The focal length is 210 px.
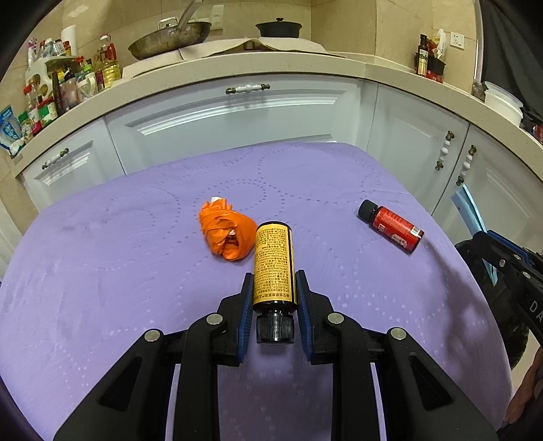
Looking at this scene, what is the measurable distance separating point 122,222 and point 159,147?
364mm

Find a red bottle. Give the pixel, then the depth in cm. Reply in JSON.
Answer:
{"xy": [394, 225], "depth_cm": 17.4}

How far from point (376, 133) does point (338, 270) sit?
2.161ft

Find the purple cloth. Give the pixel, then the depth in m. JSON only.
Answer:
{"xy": [102, 258], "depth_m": 0.175}

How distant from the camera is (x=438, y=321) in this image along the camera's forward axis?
0.396ft

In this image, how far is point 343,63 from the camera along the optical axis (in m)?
0.465

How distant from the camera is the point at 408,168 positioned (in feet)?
1.764

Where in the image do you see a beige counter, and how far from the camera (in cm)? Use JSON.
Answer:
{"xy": [238, 68], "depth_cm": 40.2}

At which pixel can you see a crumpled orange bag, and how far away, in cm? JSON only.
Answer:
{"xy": [226, 231], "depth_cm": 15.8}

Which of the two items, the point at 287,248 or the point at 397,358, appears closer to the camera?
the point at 397,358

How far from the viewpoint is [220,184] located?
258mm

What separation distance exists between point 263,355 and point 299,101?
63.7 centimetres

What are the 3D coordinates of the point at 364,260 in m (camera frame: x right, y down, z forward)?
(0.079, 0.028, 0.170)

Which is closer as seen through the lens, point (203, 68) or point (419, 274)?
point (419, 274)

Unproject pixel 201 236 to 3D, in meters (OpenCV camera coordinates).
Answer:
(-0.072, 0.008, 0.196)

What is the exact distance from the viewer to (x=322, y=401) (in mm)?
96

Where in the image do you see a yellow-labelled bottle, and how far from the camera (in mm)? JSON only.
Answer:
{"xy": [273, 264], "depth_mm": 110}

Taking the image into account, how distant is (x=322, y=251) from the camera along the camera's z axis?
7.06 inches

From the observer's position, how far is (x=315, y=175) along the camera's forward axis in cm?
26.6

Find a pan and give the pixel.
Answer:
[170, 39]

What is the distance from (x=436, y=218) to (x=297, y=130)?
0.513 metres

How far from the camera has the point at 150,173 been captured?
294 mm
